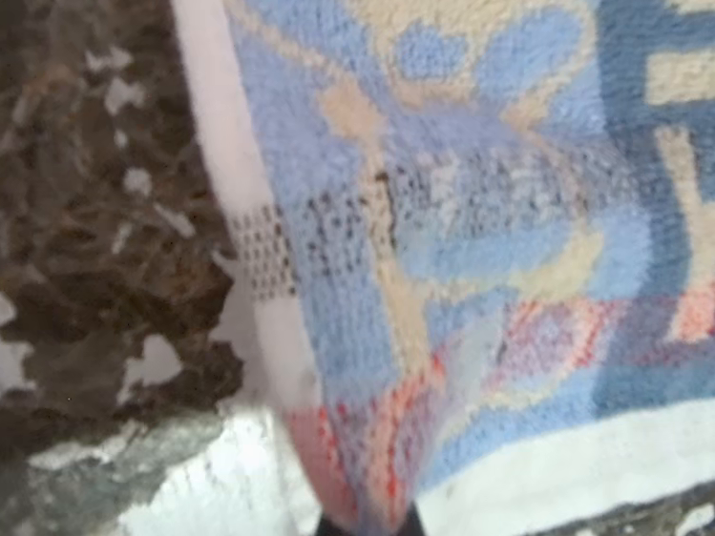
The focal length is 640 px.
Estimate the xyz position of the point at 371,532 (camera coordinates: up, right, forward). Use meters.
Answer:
(-0.031, 0.002, 0.089)

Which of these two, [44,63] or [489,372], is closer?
[44,63]

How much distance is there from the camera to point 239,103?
3.67 inches

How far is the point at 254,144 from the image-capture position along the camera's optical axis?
9.6 centimetres

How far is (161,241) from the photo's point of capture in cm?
10.0

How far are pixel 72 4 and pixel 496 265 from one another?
7.3 centimetres

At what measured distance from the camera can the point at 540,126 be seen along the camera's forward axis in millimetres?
101

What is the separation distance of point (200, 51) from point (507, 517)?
10.8cm

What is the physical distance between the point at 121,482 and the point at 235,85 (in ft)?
0.215

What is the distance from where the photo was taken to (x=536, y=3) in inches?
3.72

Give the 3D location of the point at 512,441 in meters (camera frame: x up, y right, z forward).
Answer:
(-0.030, 0.030, 0.129)

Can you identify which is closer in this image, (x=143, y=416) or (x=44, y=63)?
(x=44, y=63)

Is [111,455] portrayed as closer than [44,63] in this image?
No

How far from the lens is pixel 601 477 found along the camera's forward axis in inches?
5.67

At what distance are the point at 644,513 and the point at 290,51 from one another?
0.128 meters

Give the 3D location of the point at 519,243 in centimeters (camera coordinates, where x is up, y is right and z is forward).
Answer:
(0.4, 2.6, 10.5)

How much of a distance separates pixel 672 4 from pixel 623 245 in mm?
38

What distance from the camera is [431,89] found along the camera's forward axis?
0.097 metres

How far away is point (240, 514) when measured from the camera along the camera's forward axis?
12.3 cm

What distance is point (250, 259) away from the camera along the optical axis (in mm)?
102
